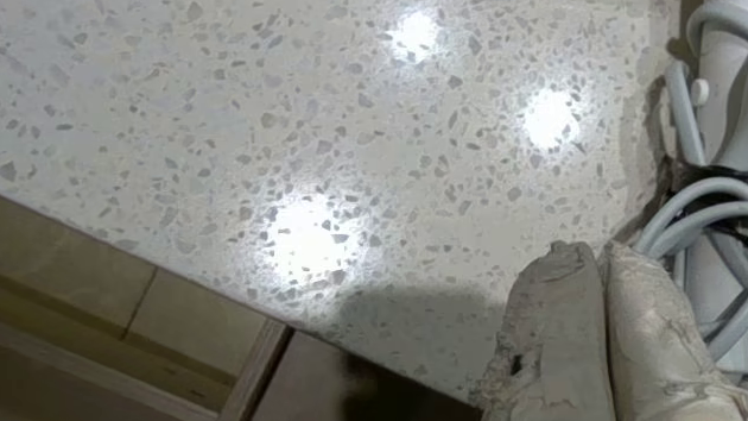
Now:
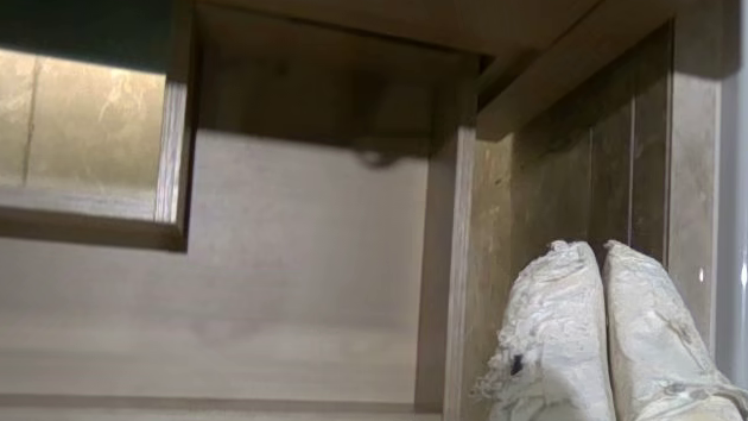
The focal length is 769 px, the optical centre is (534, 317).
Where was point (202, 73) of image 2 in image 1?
hidden
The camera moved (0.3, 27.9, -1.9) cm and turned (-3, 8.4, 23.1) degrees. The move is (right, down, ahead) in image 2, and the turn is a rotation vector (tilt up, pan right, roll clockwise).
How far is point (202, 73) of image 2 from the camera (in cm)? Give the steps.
Match in image 1: hidden, so can't triangulate
Depth by eye ≈ 78.7 cm
